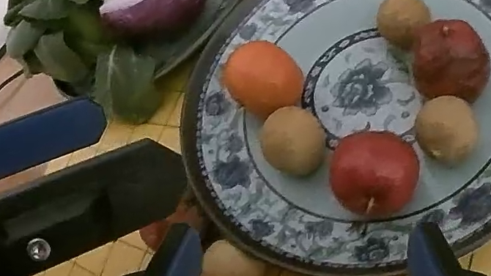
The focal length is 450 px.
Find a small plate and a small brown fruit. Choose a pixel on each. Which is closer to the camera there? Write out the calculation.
Small plate: at (319, 9), depth ≈ 23.4 cm
Small brown fruit: at (445, 124), depth ≈ 15.2 cm
Comparison: 15.2 < 23.4
Closer to the camera: small brown fruit
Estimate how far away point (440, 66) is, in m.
0.158
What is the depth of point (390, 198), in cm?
14.7
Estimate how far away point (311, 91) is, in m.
0.208
